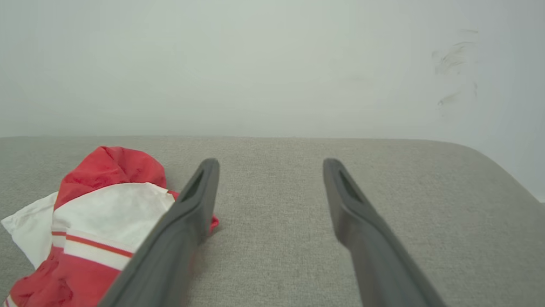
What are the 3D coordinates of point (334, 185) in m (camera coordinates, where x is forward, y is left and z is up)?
(0.092, -0.022, -0.011)

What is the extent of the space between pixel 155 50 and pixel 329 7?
1.261 ft

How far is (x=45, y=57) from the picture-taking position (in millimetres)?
603

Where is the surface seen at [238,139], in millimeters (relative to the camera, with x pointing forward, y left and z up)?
(493, 64, 27)

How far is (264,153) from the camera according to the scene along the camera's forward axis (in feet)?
1.440

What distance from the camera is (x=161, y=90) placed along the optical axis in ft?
2.053

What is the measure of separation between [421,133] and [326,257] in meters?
0.505

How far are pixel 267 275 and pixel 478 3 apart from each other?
619mm

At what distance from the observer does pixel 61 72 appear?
24.39 inches

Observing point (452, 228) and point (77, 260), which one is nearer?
point (77, 260)

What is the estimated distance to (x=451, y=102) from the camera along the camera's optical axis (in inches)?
23.29

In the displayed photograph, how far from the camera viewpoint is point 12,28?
573 millimetres

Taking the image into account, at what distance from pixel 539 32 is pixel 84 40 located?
97.0cm

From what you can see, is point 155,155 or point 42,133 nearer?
point 155,155

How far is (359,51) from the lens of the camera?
1.811ft

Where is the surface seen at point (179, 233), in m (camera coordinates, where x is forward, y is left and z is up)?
(0.075, 0.026, -0.023)

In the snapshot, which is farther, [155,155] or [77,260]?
[155,155]

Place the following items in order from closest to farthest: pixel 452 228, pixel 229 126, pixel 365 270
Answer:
pixel 365 270
pixel 452 228
pixel 229 126

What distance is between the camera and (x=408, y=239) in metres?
0.285

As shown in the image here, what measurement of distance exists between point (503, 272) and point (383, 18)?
18.44 inches

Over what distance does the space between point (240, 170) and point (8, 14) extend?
67.4cm

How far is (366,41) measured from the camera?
0.541m

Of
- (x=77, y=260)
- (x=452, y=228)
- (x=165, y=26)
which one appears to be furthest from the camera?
(x=165, y=26)
